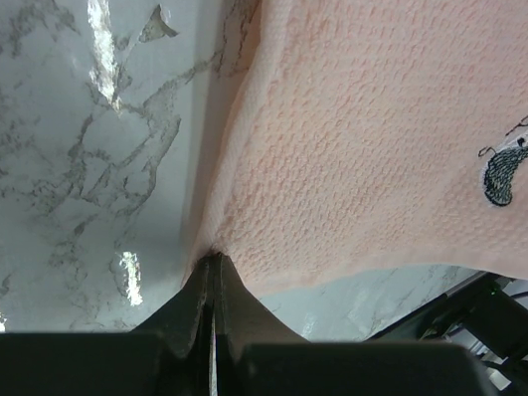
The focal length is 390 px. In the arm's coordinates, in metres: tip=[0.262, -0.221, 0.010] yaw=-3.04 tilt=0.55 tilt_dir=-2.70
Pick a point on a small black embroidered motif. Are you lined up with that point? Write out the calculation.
Small black embroidered motif: at (502, 166)
Spot straight below the gripper: (213, 264)
Offset right in the picture ≈ 0.160 m
Offset up in the picture ≈ 0.002 m
Picture right, in the arm's axes = (cos(yaw), sin(yaw)) = (cos(-3.04), sin(-3.04)) = (-0.995, -0.101)
Picture up, in the arm's axes = (-sin(yaw), cos(yaw)) = (0.101, -0.995)
Move = offset right × picture right + offset up × picture up = 0.160 × (-0.995, -0.101) + 0.002 × (0.101, -0.995) = (-0.159, -0.018) m
Goal = tip + move = (0.262, -0.221) + (-0.159, -0.018) = (0.103, -0.239) m
Distance to move = √((-0.159)² + (-0.018)²) = 0.160 m
Lined up (within 0.02 m)? 0.160 ≥ 0.02, so no
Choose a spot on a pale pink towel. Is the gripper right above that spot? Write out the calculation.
Pale pink towel: at (383, 80)
Spot straight below the gripper: (213, 264)
Offset right in the picture ≈ 0.066 m
Offset up in the picture ≈ 0.061 m
Picture right, in the arm's axes = (cos(yaw), sin(yaw)) = (cos(-3.04), sin(-3.04)) = (-0.995, -0.101)
Picture up, in the arm's axes = (-sin(yaw), cos(yaw)) = (0.101, -0.995)
Move = offset right × picture right + offset up × picture up = 0.066 × (-0.995, -0.101) + 0.061 × (0.101, -0.995) = (-0.060, -0.067) m
Goal = tip + move = (0.262, -0.221) + (-0.060, -0.067) = (0.202, -0.288) m
Distance to move = √((-0.060)² + (-0.067)²) = 0.090 m
Lined up (within 0.02 m)? 0.090 ≥ 0.02, so no
